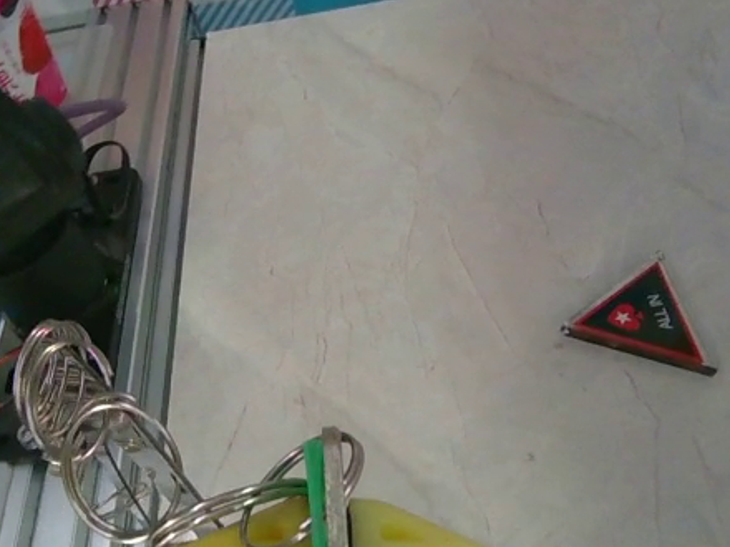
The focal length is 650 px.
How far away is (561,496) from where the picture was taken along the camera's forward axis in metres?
0.286

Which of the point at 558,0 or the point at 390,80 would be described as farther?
the point at 558,0

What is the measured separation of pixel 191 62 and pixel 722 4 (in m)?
0.383

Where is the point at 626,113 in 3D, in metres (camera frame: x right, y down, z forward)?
(0.161, -0.099, 0.416)

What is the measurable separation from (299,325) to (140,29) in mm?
333

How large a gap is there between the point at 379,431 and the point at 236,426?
0.071 metres

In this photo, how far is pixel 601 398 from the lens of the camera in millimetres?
310

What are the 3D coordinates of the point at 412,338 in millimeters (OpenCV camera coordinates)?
(24, 34, 339)

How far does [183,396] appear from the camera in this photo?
332 mm

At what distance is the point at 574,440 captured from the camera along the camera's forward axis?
0.983ft

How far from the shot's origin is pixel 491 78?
0.450m

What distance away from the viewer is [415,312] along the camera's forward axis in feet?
1.143

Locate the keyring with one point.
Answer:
(78, 421)

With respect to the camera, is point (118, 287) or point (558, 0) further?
point (558, 0)

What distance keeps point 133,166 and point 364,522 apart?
1.314 ft

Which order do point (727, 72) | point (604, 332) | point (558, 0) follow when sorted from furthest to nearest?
point (558, 0) > point (727, 72) > point (604, 332)

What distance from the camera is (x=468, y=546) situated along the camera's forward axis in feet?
0.253

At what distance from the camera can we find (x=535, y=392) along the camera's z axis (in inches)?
12.41

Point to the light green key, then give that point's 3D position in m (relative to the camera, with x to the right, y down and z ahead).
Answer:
[335,532], at (-0.003, 0.028, 0.069)
